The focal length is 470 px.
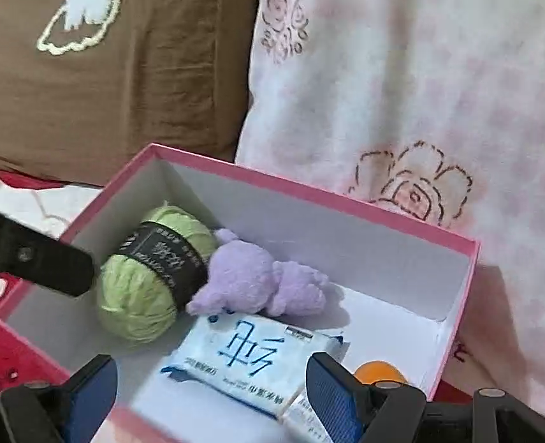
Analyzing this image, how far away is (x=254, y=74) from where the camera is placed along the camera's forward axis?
42.8 centimetres

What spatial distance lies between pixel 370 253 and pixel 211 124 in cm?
19.9

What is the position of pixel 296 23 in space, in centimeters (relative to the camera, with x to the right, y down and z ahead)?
(2.2, -15.1, 34.2)

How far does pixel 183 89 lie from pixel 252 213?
14.0cm

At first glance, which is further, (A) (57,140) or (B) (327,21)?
(A) (57,140)

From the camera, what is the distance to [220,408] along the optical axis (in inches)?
13.34

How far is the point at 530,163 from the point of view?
0.930 feet

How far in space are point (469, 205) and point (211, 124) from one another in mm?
249

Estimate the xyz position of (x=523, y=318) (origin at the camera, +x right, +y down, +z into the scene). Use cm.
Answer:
(18.1, 6.5, 30.2)

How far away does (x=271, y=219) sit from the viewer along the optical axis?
1.282ft

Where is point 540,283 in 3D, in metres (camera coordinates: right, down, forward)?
(0.188, 0.039, 0.291)

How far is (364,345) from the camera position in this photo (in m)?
0.369

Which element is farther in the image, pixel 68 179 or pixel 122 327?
pixel 68 179

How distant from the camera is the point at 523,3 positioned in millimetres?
247

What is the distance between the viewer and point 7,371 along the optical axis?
36.3 centimetres

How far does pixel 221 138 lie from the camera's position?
460 mm

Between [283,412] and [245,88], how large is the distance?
0.987 ft

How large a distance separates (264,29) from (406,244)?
0.213m

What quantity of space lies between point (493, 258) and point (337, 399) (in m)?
0.252

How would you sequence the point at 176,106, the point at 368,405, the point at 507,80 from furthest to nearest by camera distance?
1. the point at 176,106
2. the point at 507,80
3. the point at 368,405

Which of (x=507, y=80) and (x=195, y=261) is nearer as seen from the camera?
(x=507, y=80)

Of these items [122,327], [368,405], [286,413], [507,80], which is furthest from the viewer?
[122,327]

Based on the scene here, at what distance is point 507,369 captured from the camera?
323 millimetres
